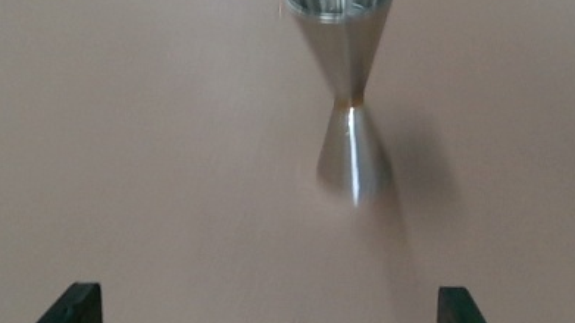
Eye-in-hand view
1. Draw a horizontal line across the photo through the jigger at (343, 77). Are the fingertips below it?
Yes.
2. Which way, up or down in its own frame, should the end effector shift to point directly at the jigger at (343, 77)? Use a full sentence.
In the gripper frame, pointing straight at the jigger at (343, 77) requires the gripper to move up.
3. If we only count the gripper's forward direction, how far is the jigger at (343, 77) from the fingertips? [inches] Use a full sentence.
In the pointing direction, the distance still to close between the jaws and the jigger at (343, 77) is 3.9 inches.
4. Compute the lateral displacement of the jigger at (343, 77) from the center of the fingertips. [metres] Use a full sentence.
The side-to-side move that centers the gripper on the jigger at (343, 77) is 0.026 metres to the right.
